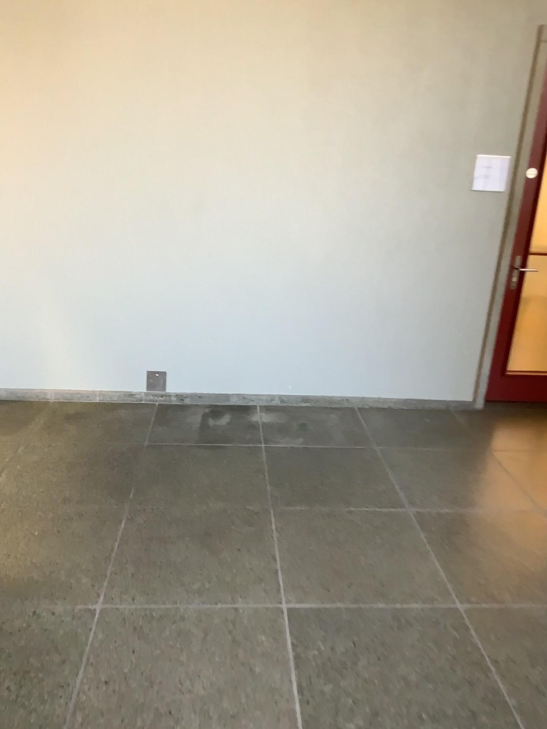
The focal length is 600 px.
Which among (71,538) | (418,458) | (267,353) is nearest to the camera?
(71,538)

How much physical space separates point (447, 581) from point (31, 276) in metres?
3.00

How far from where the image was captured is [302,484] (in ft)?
10.4

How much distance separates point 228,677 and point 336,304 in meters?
2.58

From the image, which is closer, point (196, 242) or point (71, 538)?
point (71, 538)

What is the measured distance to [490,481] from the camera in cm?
330

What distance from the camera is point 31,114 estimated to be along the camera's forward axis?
3545 mm

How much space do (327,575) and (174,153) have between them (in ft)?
8.47

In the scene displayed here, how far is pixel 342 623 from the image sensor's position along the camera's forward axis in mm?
2217

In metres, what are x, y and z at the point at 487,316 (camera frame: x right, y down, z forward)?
(1.47, -0.28, 4.14)

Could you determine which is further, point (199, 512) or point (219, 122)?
point (219, 122)

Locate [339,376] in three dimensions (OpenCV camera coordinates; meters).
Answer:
(0.47, 0.14, 4.22)

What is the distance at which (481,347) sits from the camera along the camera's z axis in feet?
13.8

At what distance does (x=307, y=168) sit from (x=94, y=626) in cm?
282

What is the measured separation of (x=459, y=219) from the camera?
393 cm

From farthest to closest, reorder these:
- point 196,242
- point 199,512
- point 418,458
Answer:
point 196,242 > point 418,458 > point 199,512

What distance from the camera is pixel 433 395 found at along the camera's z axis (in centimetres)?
432

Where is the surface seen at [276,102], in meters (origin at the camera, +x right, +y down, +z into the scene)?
(0.02, -1.53, 3.63)

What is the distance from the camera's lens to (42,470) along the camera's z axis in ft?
10.4

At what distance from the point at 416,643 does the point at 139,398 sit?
2542mm

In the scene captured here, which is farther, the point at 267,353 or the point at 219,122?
the point at 267,353

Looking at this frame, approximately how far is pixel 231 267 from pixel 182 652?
245 centimetres

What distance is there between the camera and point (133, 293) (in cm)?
392
